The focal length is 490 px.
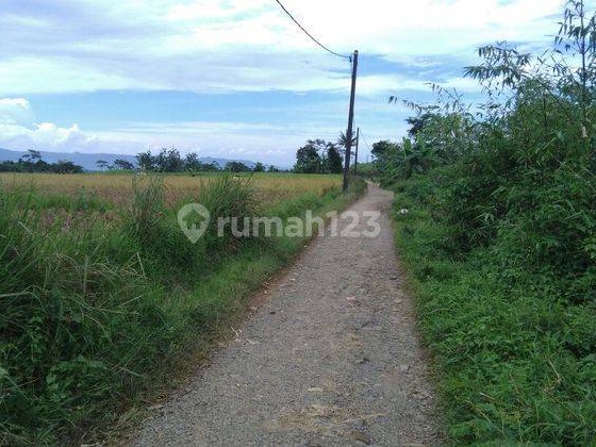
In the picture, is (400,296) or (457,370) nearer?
(457,370)

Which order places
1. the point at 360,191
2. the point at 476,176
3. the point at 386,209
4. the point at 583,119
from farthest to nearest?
the point at 360,191, the point at 386,209, the point at 476,176, the point at 583,119

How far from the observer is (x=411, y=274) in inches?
289

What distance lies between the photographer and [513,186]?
6685 millimetres

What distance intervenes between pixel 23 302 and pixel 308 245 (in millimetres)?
7418

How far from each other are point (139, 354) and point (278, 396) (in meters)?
1.14

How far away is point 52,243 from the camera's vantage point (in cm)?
374

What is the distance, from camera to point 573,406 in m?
2.81

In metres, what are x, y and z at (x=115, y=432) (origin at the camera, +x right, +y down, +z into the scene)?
(-1.17, 1.34, 3.10)

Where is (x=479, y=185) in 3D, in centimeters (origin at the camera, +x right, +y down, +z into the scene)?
(282, -59, 777)

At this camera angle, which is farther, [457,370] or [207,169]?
[207,169]

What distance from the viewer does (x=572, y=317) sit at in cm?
421

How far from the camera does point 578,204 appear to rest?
532cm

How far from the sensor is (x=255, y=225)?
8392 mm

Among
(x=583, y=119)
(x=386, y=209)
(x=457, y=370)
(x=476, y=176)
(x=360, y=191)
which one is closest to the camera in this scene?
(x=457, y=370)

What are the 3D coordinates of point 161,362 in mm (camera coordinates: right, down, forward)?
(-1110, 1126, 3948)

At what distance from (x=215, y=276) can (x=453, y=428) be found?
4.11 m

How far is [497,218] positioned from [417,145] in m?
10.8

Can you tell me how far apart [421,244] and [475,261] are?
1.96 metres

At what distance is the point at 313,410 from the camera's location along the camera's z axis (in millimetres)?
3450

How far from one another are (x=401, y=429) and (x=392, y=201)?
751 inches

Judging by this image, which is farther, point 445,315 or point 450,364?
point 445,315

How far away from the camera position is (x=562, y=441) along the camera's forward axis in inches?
104
